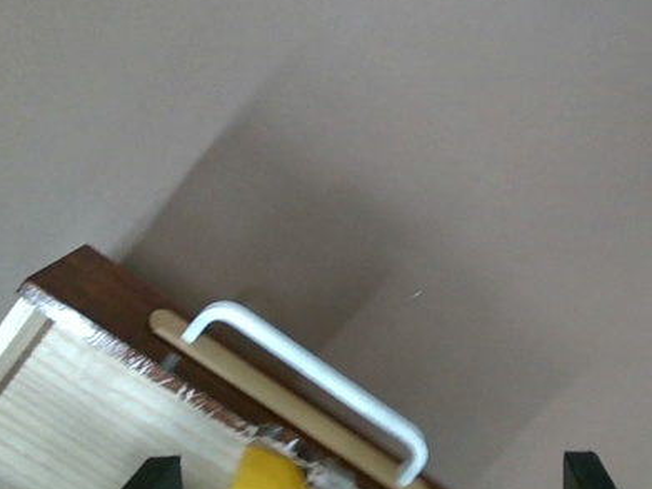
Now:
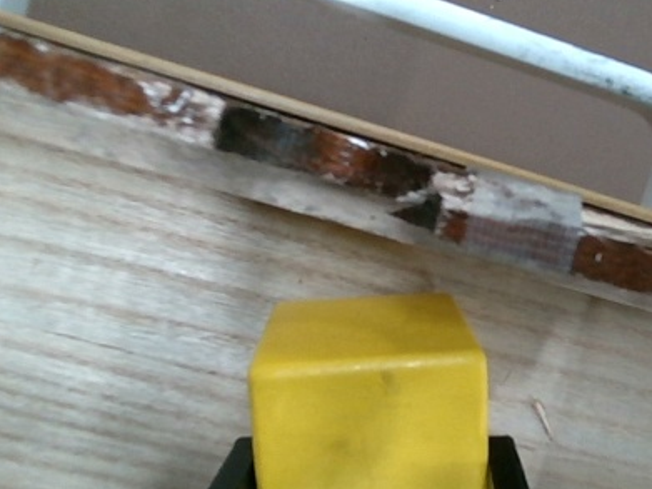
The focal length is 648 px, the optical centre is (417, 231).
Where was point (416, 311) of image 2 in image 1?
[297, 478]
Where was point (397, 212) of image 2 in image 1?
[297, 465]
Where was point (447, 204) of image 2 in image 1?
[310, 477]
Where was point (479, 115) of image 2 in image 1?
[383, 343]
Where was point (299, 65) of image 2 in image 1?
[300, 288]
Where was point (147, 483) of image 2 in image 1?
out of view
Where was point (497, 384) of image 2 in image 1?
out of view
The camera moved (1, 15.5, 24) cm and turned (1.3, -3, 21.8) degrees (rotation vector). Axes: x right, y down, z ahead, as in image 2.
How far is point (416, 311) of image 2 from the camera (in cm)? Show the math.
Same point in image 1: (297, 478)
Lens distortion: small
Without the rotation = (297, 478) rotated by (-1.3, 3, -21.8) degrees = (433, 514)
Shift in y = 514 - 311 = 203 px
Pixels from centre = 514 - 231 = 283 px
Depth = (focal length · move down - pixels from centre · move ahead) / shift = (648 · 15.5 - 283 · 24) / 203 = (10044 - 6792) / 203 = 3252 / 203 = 16.0 cm
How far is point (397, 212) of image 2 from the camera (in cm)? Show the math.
Same point in image 1: (297, 465)
Lens distortion: small
Without the rotation = (297, 465) rotated by (-1.3, 3, -21.8) degrees = (428, 502)
Shift in y = 502 - 212 = 290 px
Pixels from centre = 502 - 231 = 271 px
Depth = (focal length · move down - pixels from centre · move ahead) / shift = (648 · 15.5 - 271 · 24) / 290 = (10044 - 6504) / 290 = 3540 / 290 = 12.2 cm
